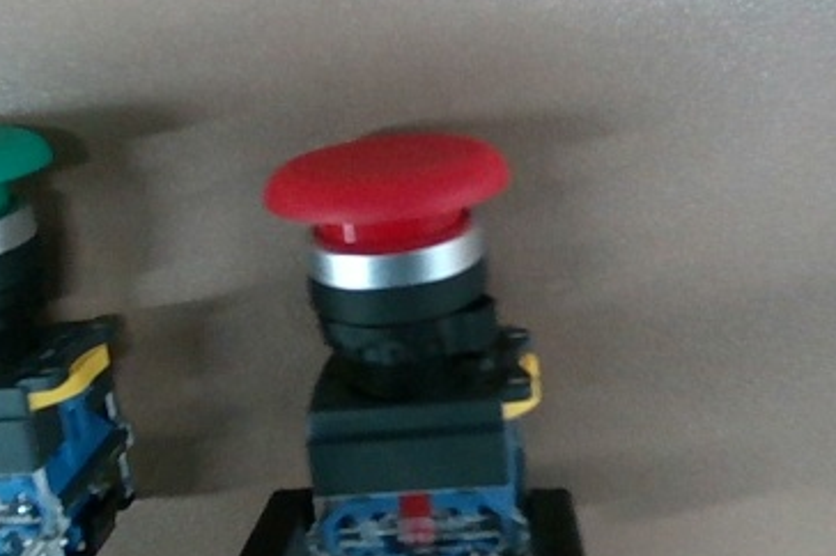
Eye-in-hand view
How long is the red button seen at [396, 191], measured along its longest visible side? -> 1.5 in
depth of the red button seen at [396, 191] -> 5.3 in
